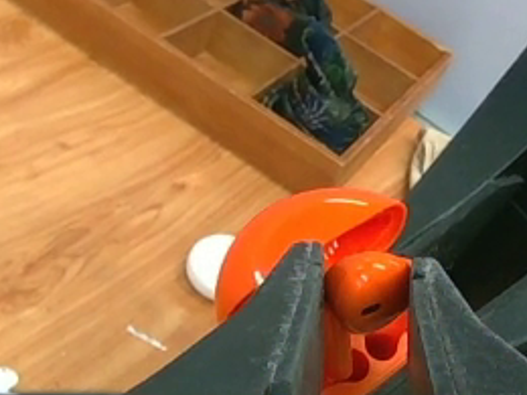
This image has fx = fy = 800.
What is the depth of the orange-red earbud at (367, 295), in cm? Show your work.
True span ≈ 1.5 cm
Edges: (367, 252), (367, 333)
Span in pixels = 333 - 252 = 81 px
Distance from the camera = focal length · true span / span in pixels = 800 · 1.5 / 81 = 14.8 cm
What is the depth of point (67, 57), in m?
0.622
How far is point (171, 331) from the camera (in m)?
0.475
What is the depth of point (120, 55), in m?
0.622
